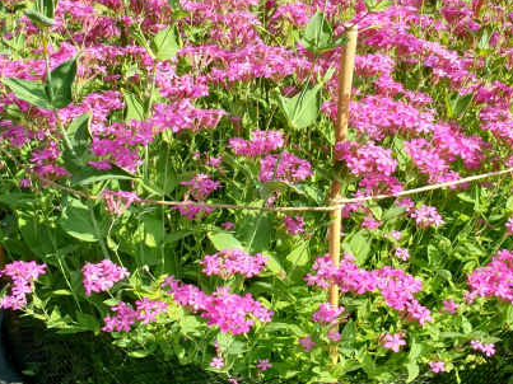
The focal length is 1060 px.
How far away does the pink flower near (233,263) sit from the point where this was shot, in meters? Answer: Roughly 0.869 m.
What is the depth value of the pink flower cluster near (372,282), in meters? Answer: Roughly 0.882 m.
Could you figure out which of the green leaf near (101,176) and point (148,246) is farther away? Answer: Point (148,246).
